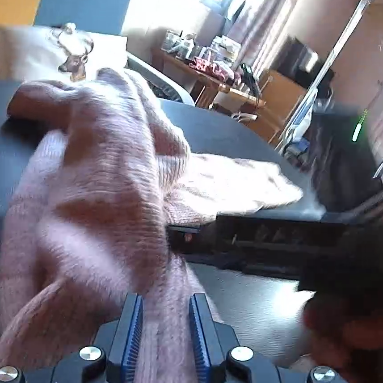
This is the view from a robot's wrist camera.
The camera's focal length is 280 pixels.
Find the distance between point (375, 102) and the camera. Depth: 228 cm.
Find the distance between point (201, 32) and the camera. Depth: 151 cm.
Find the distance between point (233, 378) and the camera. Depth: 7 cm.
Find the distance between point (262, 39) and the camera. Depth: 152 cm.
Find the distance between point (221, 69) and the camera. Depth: 130 cm.
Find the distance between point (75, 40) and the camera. Depth: 76 cm.
